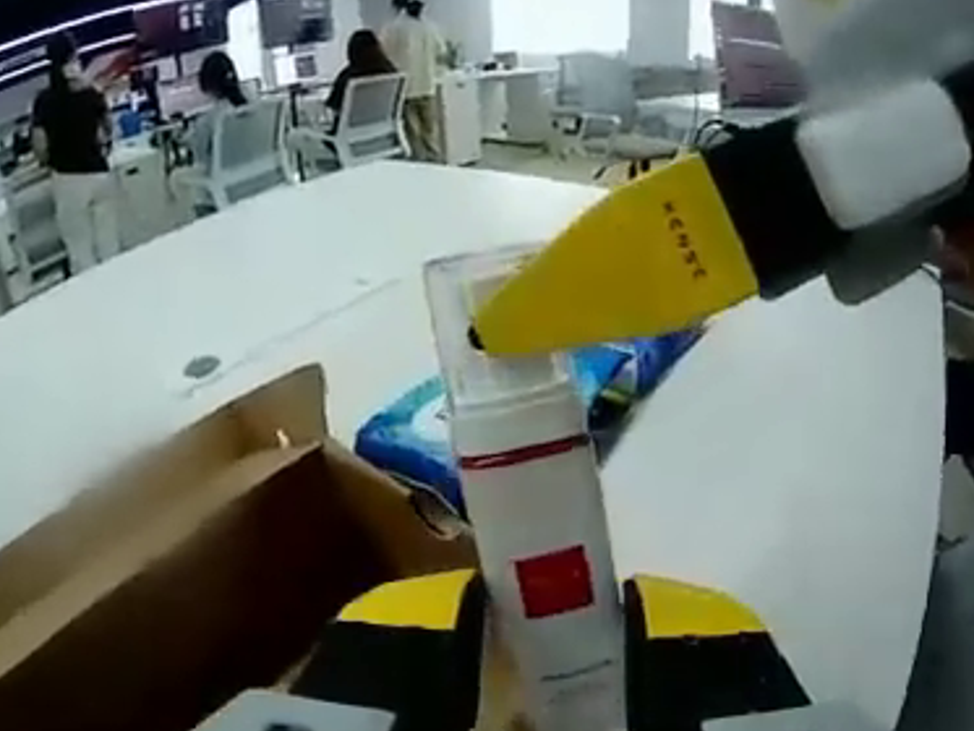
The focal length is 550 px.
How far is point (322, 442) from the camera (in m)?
0.24
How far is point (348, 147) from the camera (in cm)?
266.3
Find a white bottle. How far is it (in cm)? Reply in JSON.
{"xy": [536, 544], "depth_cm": 10.0}
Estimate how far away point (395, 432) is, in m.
0.32
